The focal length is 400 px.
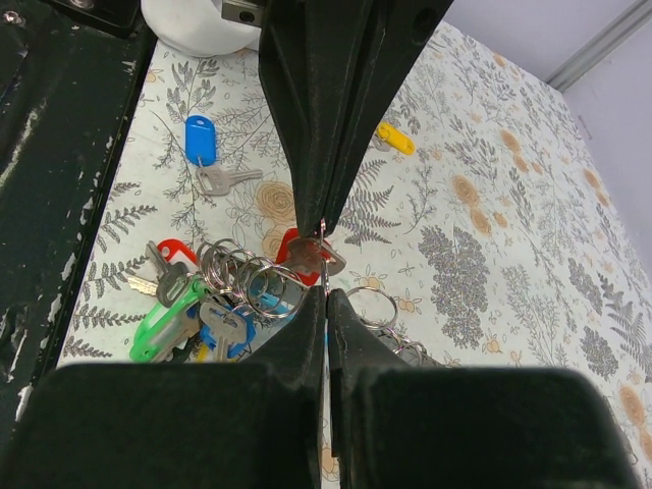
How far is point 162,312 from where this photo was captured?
8.34 inches

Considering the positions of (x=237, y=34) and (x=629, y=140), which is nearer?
(x=237, y=34)

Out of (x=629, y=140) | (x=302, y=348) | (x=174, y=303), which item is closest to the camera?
(x=302, y=348)

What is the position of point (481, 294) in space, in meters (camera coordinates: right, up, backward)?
(0.143, -0.043, -0.376)

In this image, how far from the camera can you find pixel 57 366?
0.193 metres

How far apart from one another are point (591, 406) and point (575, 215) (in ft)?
2.035

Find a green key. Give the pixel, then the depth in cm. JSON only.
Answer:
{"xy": [163, 311], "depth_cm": 21.3}

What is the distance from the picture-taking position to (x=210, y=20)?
0.311 meters

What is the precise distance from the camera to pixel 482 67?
2.093 feet

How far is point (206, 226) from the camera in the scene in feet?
0.876

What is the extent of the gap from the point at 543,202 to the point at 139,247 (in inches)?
19.48

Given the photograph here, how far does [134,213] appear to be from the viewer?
0.247 metres

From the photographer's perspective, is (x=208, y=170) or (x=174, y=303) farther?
(x=208, y=170)

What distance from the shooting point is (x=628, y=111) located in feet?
2.232

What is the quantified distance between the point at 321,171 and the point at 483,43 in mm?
752

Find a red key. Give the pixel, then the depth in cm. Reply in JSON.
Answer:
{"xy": [299, 251], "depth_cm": 15.8}

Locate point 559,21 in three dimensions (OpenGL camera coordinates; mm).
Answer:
(414, 408, -708)

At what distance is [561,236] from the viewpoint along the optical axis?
0.508 m

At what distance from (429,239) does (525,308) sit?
12.7 cm
